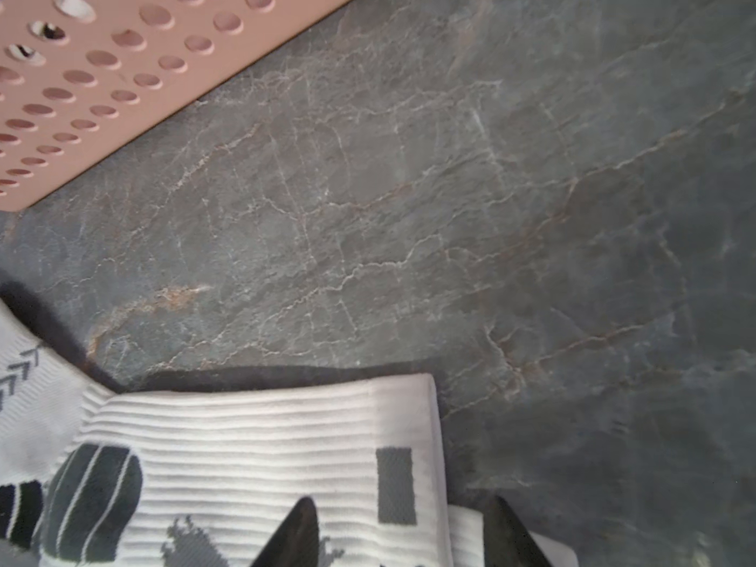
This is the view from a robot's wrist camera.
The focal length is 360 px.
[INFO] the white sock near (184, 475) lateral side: Left
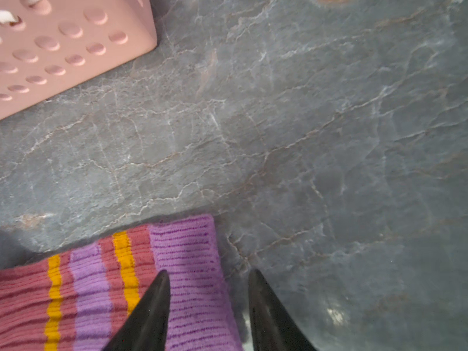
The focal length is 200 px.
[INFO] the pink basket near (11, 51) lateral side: Left
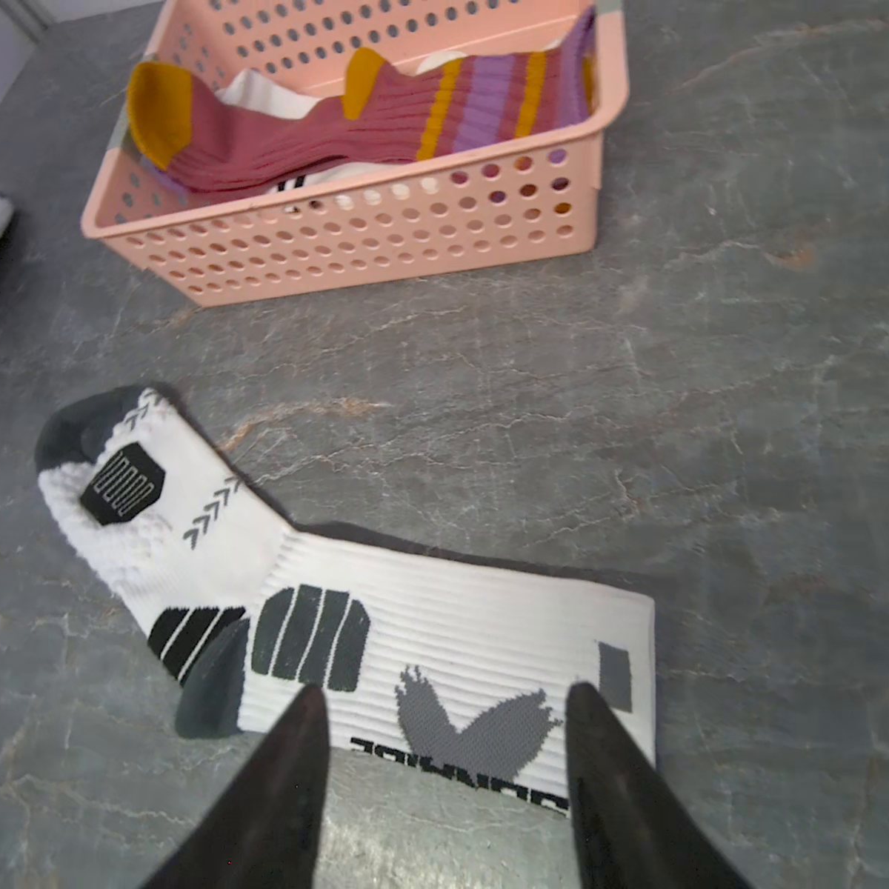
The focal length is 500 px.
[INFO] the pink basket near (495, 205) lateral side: Right
